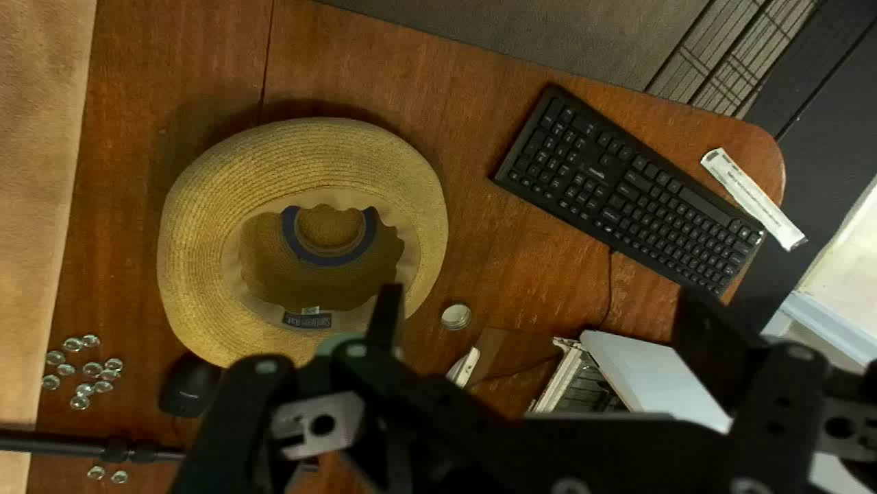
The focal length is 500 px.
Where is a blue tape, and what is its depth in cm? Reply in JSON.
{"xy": [316, 259], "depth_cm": 62.7}
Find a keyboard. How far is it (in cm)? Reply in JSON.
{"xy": [630, 192], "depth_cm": 68.1}
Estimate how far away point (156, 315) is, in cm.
62.6
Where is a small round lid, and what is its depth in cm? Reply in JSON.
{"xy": [455, 317], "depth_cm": 72.1}
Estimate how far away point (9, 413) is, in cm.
63.7
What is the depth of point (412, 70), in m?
0.561
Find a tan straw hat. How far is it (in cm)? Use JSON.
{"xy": [212, 241], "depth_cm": 48.4}
